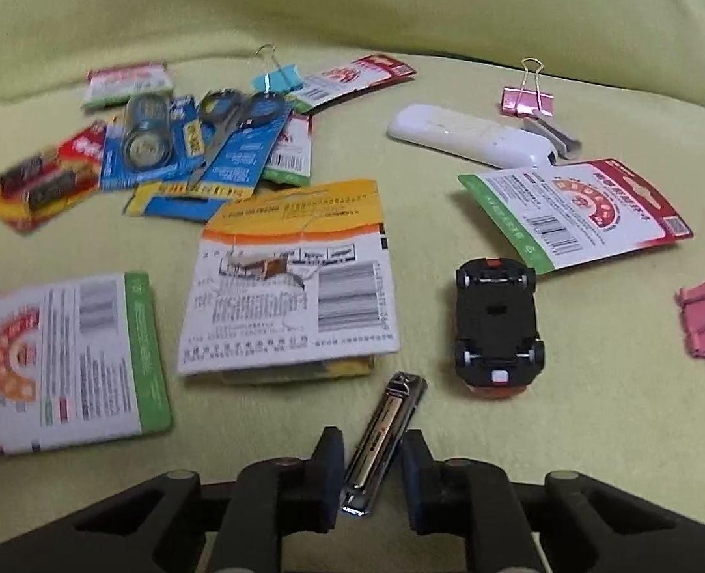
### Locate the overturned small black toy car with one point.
(x=497, y=323)

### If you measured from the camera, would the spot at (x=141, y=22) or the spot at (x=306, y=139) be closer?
The nearer one is the spot at (x=306, y=139).

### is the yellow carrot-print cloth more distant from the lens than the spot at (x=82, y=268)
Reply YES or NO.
I don't see any yellow carrot-print cloth in this image.

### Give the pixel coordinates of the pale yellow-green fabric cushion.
(x=584, y=4)

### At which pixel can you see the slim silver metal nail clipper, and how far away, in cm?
(x=384, y=444), 14.3 centimetres

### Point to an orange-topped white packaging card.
(x=291, y=284)

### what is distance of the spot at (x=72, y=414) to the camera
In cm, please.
I'd estimate 14.3 centimetres.

